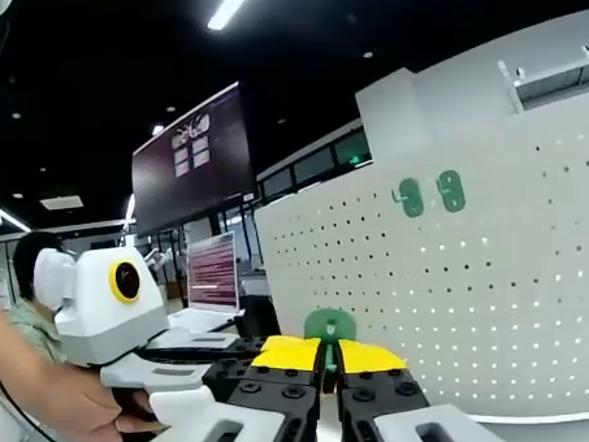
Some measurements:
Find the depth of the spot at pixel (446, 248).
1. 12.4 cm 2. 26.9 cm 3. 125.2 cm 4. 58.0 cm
2
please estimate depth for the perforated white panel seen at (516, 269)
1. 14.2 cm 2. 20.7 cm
2
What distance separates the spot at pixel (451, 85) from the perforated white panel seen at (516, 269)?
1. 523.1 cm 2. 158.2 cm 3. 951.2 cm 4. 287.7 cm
4
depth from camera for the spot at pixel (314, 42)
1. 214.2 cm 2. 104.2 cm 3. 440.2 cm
1
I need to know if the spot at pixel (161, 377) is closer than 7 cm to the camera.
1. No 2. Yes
1
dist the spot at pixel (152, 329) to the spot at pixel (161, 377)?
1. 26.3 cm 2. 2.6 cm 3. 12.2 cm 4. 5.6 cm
4
